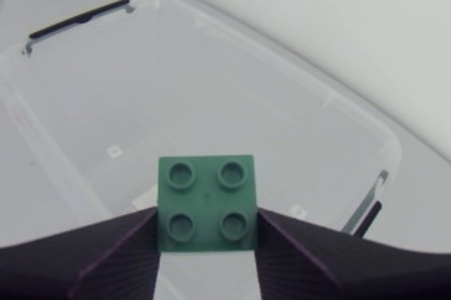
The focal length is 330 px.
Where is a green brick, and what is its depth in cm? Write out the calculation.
Position in the image: (207, 204)
Opposite edges: (158, 203), (255, 203)
Size in the image = 255 - 158 = 97 px
Real size ≈ 3.0 cm
Depth = focal length · real size / size in the image = 330 · 3.0 / 97 = 10.2 cm
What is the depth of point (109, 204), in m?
0.35
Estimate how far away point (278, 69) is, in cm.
26.0
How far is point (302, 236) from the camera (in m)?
0.07
